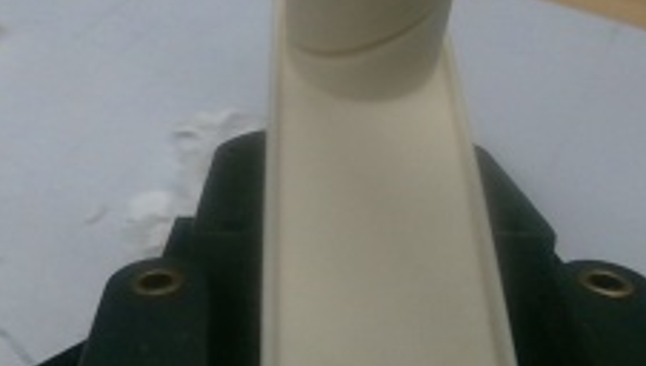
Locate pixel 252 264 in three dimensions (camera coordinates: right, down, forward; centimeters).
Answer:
(-0.9, 1.0, 8.0)

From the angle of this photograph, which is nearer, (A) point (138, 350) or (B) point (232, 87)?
(A) point (138, 350)

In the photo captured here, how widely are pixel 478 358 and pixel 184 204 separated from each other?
0.196m

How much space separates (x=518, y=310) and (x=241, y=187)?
4.1cm

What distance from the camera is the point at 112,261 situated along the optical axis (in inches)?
9.17

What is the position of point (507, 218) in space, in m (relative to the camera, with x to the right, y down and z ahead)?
(0.025, 0.005, 0.087)

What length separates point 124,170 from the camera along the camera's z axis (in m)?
0.262

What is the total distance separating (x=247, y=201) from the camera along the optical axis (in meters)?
0.088

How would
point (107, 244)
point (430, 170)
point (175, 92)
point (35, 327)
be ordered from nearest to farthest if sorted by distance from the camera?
point (430, 170) < point (35, 327) < point (107, 244) < point (175, 92)

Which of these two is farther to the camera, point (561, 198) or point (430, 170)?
point (561, 198)

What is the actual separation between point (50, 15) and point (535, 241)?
1.060 ft

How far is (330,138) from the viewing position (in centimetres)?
9.0

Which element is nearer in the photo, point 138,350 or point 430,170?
point 138,350

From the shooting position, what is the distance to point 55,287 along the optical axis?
22.6 cm

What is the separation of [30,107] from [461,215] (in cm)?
26.0

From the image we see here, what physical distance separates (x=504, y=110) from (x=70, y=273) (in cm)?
19.8

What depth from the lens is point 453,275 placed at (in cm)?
7.6

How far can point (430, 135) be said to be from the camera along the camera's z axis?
0.090m

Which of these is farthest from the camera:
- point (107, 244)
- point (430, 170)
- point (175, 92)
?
point (175, 92)

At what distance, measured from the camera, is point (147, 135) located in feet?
0.902

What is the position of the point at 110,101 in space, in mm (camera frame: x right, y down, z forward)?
(-101, -39, 289)

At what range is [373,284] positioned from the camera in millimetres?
76
